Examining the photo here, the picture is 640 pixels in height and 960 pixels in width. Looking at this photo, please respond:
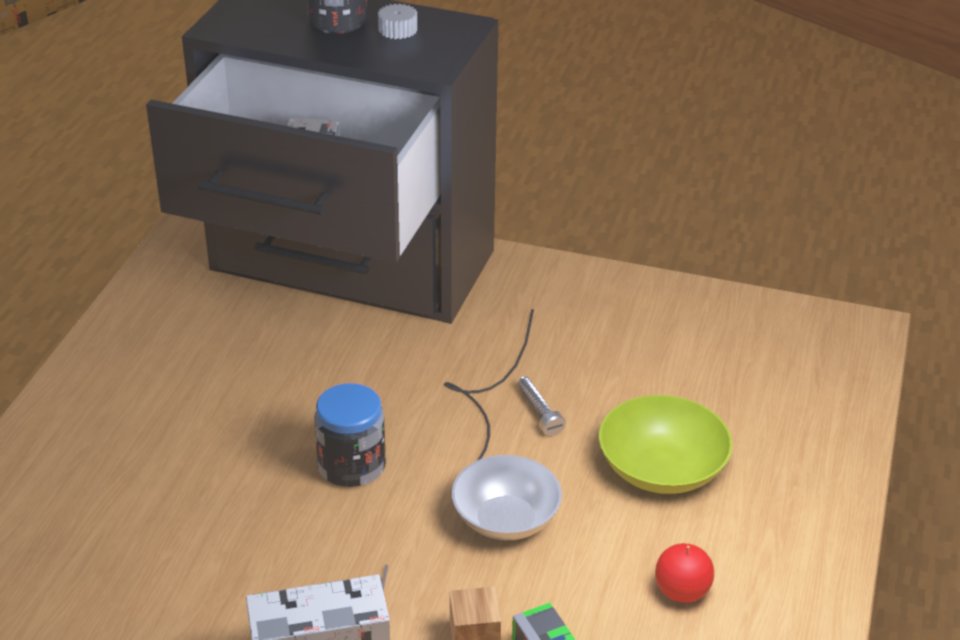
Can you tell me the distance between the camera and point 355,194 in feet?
5.843

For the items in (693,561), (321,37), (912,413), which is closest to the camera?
(693,561)

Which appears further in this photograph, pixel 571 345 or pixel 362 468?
pixel 571 345

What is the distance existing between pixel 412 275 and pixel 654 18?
2331mm

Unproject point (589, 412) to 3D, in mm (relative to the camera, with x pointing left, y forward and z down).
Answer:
(-132, 1898, 111)

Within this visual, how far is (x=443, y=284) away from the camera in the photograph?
78.45 inches

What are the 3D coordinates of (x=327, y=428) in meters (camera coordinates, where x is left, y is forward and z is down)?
(0.169, 1.744, 0.120)

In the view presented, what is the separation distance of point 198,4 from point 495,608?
2.908 meters

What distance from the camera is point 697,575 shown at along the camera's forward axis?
5.344ft

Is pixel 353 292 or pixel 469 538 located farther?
pixel 353 292

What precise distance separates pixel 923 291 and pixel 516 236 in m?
0.847

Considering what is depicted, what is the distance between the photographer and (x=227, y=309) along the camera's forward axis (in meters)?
2.047

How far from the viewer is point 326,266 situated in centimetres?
202.4

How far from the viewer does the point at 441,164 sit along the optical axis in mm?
1882

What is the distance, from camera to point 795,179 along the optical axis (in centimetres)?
353.6

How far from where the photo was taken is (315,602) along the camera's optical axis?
1.567 meters

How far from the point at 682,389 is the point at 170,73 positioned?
229.8 cm
